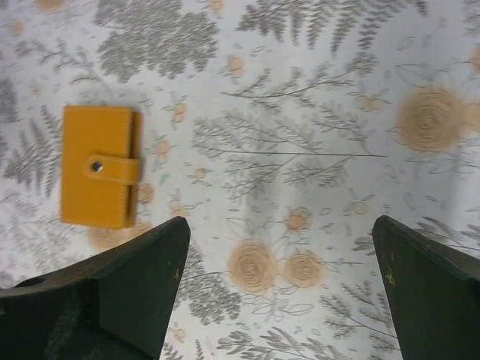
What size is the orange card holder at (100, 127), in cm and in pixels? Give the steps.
True span ~ 10.4 cm
Edges: (99, 227), (103, 106)
Span in the image = sqrt((103 - 99)**2 + (227 - 106)**2) = 121 px
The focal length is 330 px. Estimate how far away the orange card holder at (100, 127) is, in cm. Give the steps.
Distance from the camera = focal length * true span / span in the image = 330 * 10.4 / 121 = 28.4 cm
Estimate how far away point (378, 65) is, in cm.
23.2
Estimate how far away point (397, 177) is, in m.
0.230
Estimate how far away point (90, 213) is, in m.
0.282
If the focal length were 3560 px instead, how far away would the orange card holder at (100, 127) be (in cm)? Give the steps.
Distance from the camera = focal length * true span / span in the image = 3560 * 10.4 / 121 = 306.0 cm
